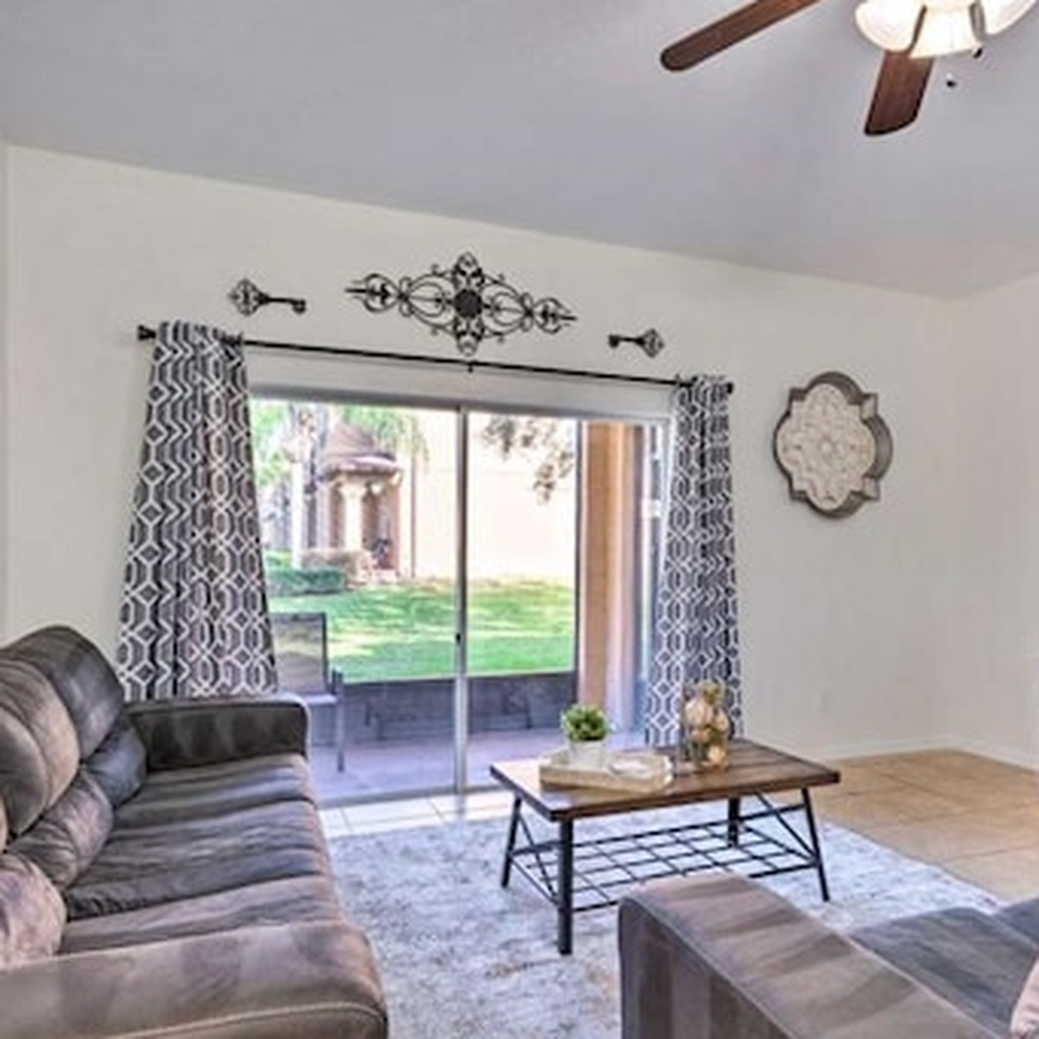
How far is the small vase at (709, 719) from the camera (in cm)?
285.2
